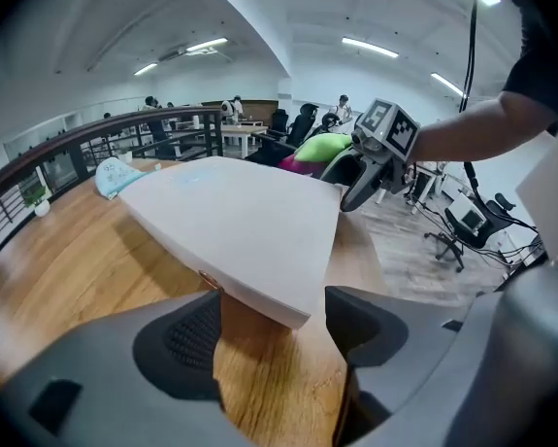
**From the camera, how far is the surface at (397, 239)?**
Somewhere near 143.5 centimetres.

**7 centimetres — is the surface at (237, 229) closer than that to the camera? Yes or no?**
no

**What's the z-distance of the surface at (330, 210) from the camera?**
Looks like 18.1 centimetres.

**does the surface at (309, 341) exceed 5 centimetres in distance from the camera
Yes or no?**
yes

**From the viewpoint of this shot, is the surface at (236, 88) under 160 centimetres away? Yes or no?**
no

